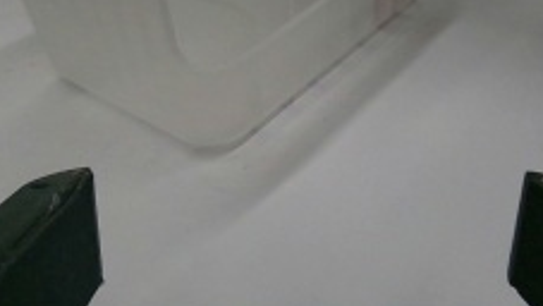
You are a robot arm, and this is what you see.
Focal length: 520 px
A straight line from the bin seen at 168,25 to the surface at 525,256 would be one hundred fifty millimetres long.
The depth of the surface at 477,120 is two hundred sixty-one millimetres.
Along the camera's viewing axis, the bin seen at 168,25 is one hundred ninety-nine millimetres out.
